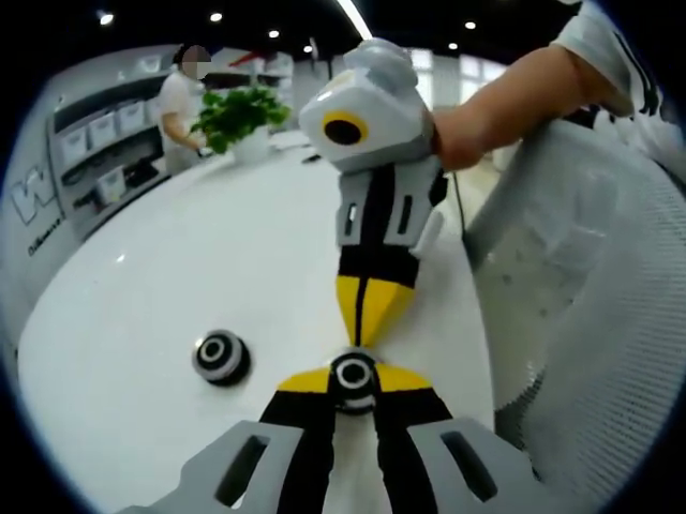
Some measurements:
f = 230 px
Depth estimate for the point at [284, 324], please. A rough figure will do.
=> Roughly 174 mm
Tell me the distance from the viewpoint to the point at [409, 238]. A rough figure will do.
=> Roughly 129 mm
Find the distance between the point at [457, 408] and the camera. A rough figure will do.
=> Roughly 112 mm
